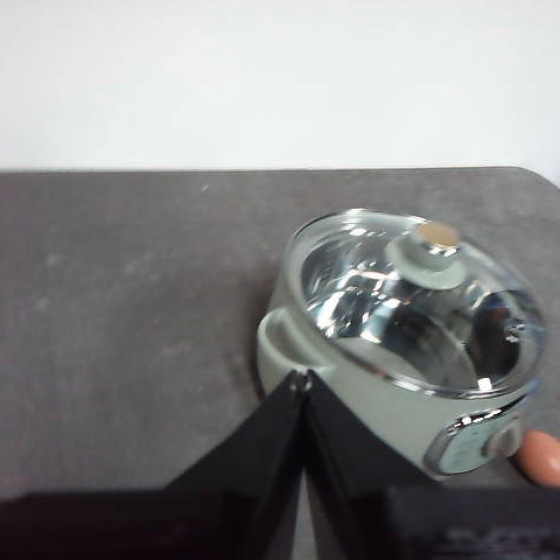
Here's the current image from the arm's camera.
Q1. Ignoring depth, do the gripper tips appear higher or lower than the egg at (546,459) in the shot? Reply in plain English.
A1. In the shot, the gripper tips appear higher than the egg at (546,459).

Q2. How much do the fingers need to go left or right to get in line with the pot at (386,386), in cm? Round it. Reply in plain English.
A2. With respect to the gripper tips, the lateral displacement of the pot at (386,386) is 6 centimeters right.

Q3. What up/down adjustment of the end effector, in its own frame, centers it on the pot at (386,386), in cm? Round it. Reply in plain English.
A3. The up/down offset of the pot at (386,386) from the tool axis, in the tool frame, is 13 centimeters down.

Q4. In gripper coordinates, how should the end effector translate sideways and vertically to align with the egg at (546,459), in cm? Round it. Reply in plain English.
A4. In the gripper's frame, pointing the fingers straight at the egg at (546,459) calls for a shift of 23 centimeters right and 25 centimeters down.

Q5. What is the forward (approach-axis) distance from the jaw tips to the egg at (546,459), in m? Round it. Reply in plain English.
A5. The egg at (546,459) lies ahead of the gripper tips, along the gripper axis, by 0.29 meters.

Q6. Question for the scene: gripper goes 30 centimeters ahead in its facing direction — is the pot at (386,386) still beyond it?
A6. No

